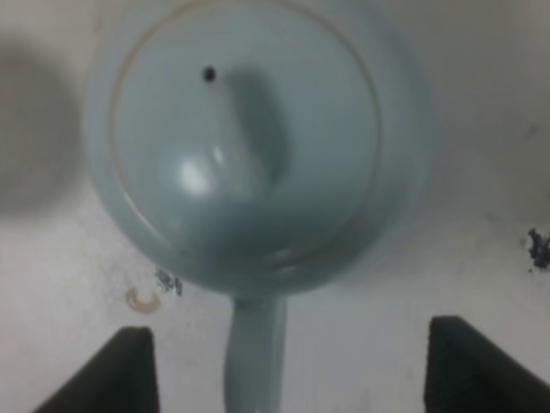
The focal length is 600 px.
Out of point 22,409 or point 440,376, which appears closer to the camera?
point 440,376

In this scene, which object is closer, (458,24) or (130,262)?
(458,24)

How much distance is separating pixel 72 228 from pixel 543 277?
14.4cm

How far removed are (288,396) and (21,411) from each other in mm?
92

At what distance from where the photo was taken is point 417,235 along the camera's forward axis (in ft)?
0.591

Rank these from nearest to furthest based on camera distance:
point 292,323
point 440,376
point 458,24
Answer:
point 440,376, point 458,24, point 292,323

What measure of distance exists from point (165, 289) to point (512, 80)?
12.0 centimetres

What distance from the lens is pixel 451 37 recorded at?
16.8 cm

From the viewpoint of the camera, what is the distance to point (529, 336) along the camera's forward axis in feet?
0.599

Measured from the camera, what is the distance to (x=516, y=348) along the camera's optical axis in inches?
7.24

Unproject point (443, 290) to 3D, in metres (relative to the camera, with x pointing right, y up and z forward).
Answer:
(0.051, -0.025, 0.183)

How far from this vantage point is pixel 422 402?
0.625ft

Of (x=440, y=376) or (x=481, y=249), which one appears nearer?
(x=440, y=376)

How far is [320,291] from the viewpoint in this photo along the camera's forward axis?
187mm

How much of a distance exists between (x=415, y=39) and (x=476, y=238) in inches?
2.36

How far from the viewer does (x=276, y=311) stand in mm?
189

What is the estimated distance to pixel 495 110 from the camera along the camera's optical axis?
171mm

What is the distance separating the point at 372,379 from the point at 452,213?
0.058 meters

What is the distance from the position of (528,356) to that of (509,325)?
11 mm

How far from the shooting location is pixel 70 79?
18.1 cm

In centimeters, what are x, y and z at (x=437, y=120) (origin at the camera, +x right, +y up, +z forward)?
(4.6, 2.5, 17.2)

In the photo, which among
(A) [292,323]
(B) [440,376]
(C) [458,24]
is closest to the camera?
(B) [440,376]

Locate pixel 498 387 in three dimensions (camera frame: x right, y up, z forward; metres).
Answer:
(0.034, -0.028, 0.094)
